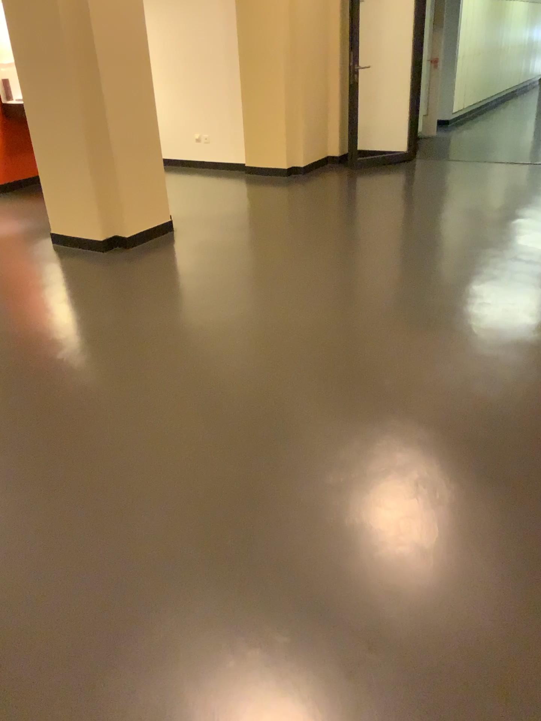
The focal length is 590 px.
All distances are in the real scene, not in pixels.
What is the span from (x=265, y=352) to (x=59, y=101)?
2.55m

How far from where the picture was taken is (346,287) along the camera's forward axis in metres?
3.72

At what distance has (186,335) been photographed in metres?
3.23

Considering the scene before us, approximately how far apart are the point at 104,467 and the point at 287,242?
2.77 metres

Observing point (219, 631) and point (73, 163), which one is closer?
point (219, 631)

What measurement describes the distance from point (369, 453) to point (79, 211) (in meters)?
3.30

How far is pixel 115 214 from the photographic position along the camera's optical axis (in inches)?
178

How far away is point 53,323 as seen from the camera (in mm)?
3449

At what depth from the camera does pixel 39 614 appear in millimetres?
1667

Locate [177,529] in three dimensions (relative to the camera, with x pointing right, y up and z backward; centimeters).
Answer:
(-30, -58, -194)

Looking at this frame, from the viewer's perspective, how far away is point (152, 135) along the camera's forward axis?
462 centimetres

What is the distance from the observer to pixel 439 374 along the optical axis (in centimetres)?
273

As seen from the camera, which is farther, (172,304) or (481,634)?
(172,304)

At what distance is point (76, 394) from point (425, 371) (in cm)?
162

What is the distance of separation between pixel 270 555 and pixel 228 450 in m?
0.56

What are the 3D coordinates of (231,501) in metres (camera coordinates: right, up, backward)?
(-0.13, -0.51, -2.04)

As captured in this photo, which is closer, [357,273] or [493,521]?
[493,521]

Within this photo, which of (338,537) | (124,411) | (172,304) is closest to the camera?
(338,537)

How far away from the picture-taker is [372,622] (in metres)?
1.60

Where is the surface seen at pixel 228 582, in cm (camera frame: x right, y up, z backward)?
(-12, -67, -173)

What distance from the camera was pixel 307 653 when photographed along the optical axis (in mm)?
1525

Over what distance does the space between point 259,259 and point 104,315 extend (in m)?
1.25

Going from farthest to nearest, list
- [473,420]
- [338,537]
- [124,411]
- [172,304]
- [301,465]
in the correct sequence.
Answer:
[172,304], [124,411], [473,420], [301,465], [338,537]
